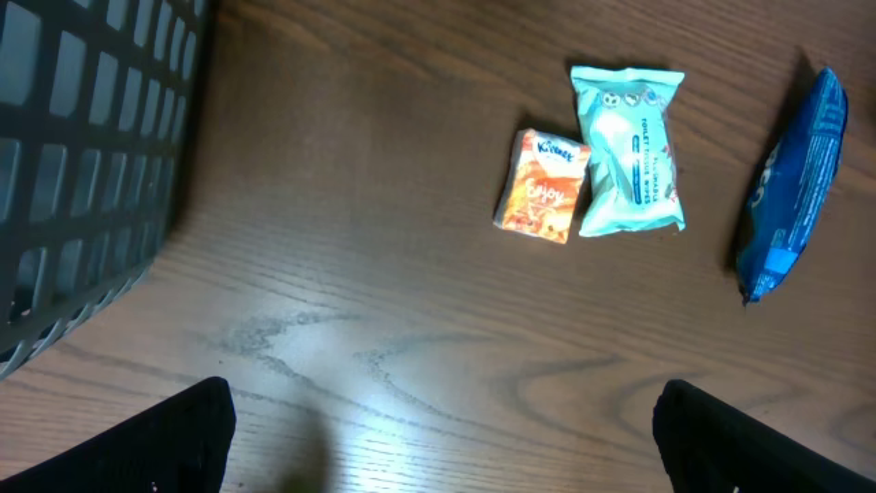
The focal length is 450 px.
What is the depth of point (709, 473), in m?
0.08
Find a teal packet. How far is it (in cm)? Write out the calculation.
Pixel: (624, 96)
Opposite edges: (627, 68), (628, 230)
Apparent size = sqrt((628 - 627)^2 + (230 - 68)^2) = 162 px
Actual size ≈ 11.8 cm
Depth = focal length * actual size / apparent size = 450 * 11.8 / 162 = 32.8 cm
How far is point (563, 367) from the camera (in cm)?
36.7
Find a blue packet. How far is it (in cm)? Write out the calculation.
Pixel: (789, 193)
Opposite edges: (743, 298), (839, 82)
Apparent size = sqrt((839 - 743)^2 + (298 - 82)^2) = 236 px
Actual size ≈ 17.9 cm
Depth = focal length * actual size / apparent size = 450 * 17.9 / 236 = 34.1 cm
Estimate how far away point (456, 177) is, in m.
0.33
